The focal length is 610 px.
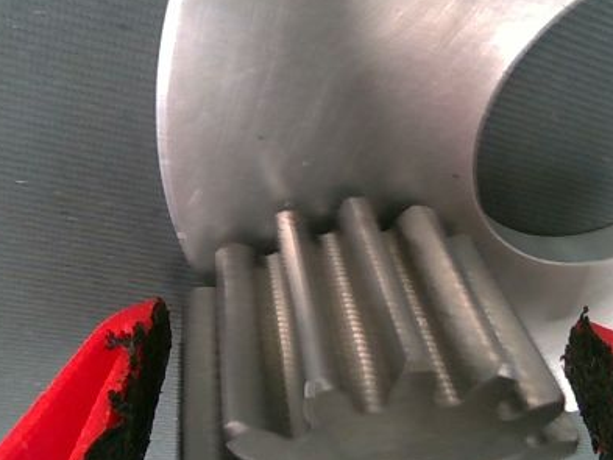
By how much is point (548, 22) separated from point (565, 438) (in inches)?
2.11

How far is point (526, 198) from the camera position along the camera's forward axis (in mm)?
102

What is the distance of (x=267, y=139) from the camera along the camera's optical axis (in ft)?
0.265

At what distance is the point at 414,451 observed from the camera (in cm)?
7.6

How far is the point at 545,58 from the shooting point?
85 millimetres

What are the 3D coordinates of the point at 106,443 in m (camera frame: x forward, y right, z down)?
(0.072, -0.023, 0.025)

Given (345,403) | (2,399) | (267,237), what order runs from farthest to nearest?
(2,399) → (267,237) → (345,403)

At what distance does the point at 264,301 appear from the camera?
0.283 feet

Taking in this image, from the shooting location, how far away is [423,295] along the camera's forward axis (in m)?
0.082

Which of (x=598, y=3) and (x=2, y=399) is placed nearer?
(x=598, y=3)

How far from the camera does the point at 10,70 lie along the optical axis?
0.245ft

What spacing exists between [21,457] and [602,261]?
94 mm

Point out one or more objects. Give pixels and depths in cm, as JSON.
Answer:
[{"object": "shiny silver plate", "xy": [334, 41], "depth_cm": 7.4}, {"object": "gear", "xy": [372, 382], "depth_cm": 7.1}]

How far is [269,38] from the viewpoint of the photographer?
0.072 meters

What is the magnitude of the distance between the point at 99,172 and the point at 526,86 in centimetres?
6.3

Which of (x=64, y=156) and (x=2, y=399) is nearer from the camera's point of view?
(x=64, y=156)

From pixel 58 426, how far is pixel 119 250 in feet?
0.099

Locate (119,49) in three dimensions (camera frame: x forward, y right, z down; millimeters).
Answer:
(75, -23, -23)
